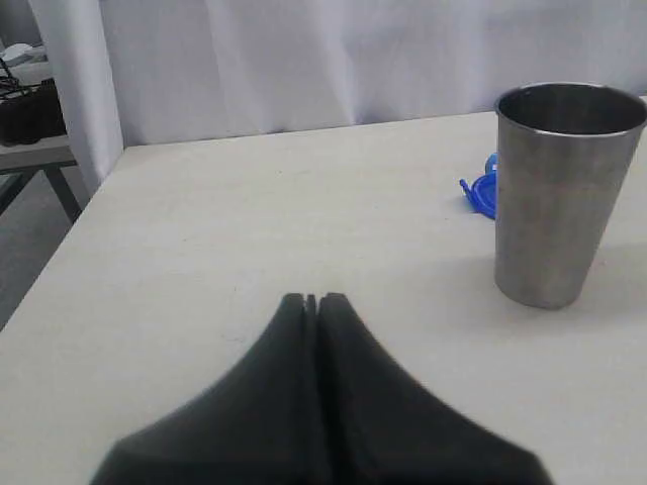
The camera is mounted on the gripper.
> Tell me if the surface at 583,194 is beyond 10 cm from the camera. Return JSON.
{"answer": true}
